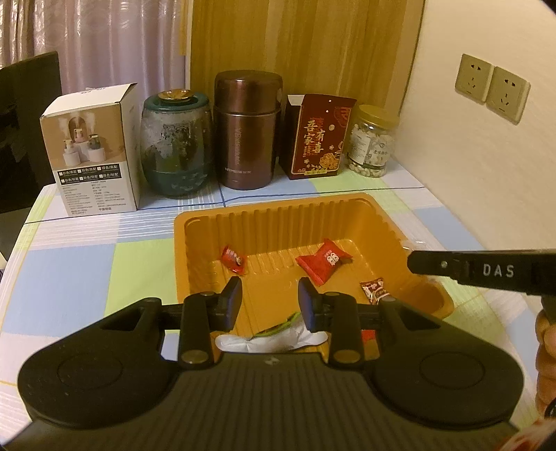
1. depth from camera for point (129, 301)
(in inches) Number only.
10.2
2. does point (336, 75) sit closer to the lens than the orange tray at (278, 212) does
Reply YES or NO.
NO
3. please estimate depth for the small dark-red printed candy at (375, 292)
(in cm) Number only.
29.3
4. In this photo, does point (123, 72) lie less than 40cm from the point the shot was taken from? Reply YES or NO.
NO
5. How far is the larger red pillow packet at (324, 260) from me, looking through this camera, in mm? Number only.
314
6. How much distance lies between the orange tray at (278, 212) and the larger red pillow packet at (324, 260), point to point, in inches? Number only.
3.3
